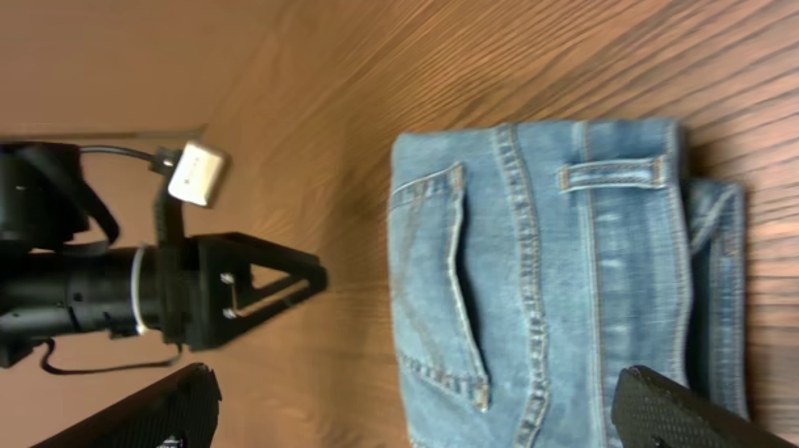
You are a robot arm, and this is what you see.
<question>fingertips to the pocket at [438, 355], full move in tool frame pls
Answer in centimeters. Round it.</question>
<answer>right: 1, down: 11, forward: 14</answer>
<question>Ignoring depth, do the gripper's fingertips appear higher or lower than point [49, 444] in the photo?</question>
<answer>Higher</answer>
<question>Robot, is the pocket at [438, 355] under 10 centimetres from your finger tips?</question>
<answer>No</answer>
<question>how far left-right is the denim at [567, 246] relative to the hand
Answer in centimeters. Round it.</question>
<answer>right: 7</answer>
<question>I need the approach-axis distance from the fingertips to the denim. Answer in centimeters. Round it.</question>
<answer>10</answer>
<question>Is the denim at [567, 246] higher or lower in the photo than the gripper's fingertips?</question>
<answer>Higher</answer>
